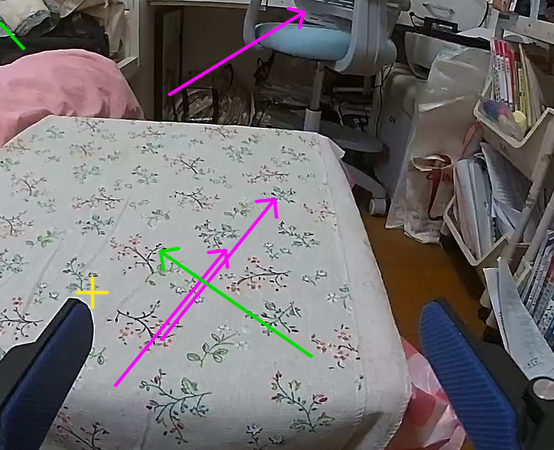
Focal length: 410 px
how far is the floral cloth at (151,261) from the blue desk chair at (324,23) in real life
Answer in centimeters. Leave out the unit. 85.2
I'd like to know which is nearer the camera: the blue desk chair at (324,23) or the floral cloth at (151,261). floral cloth
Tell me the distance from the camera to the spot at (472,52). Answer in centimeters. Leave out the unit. 92.3
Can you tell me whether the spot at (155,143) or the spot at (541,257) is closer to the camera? spot at (155,143)
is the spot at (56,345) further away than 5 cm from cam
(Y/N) Y
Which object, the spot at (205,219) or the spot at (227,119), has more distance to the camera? spot at (227,119)
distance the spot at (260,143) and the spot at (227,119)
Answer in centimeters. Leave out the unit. 110.9
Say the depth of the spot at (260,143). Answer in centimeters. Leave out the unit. 60.7
